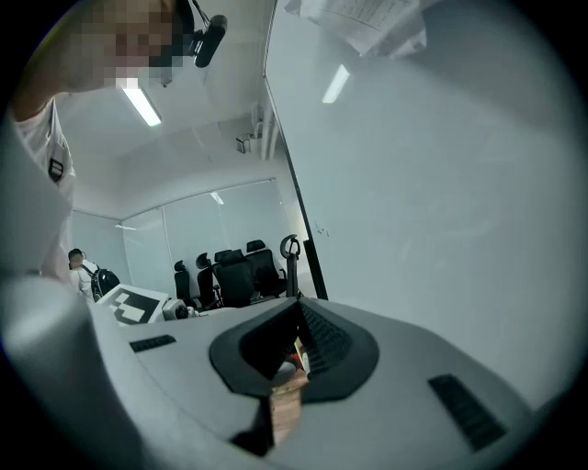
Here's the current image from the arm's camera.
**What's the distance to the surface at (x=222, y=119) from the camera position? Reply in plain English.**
It's 1.926 m away.

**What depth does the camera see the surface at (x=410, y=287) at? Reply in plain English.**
Looks like 0.092 m.

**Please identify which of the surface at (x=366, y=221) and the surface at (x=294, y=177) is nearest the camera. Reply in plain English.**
It's the surface at (x=366, y=221).

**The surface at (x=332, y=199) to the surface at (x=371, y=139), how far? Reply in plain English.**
The distance is about 0.096 m.

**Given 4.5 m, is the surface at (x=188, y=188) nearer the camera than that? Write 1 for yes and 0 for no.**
1

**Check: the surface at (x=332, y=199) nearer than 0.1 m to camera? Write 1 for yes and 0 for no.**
0

